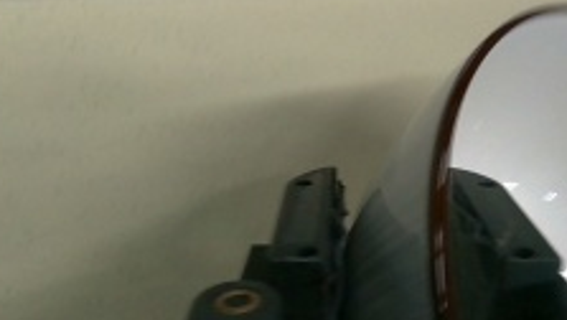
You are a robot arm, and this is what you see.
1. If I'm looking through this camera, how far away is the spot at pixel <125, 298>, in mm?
107 mm
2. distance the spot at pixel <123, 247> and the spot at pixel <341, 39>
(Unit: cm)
8.6 cm
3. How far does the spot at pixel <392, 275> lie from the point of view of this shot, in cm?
7.9 cm
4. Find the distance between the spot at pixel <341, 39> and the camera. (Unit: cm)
16.1 cm
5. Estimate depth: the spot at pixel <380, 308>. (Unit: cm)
8.0 cm
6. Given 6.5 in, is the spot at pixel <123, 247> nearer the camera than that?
yep
